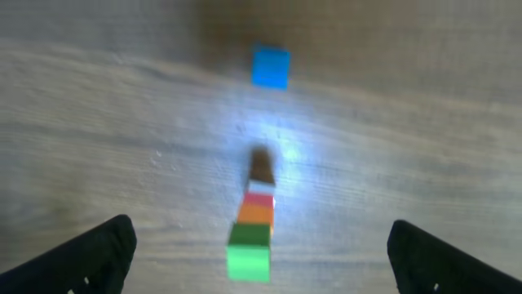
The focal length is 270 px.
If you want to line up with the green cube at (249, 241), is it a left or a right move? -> It's left for the green cube at (249, 241).
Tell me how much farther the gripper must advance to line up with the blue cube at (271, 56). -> 5.4 inches more.
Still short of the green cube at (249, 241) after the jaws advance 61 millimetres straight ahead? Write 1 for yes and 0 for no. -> 0
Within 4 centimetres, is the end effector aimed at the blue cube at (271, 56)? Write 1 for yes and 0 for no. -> 1
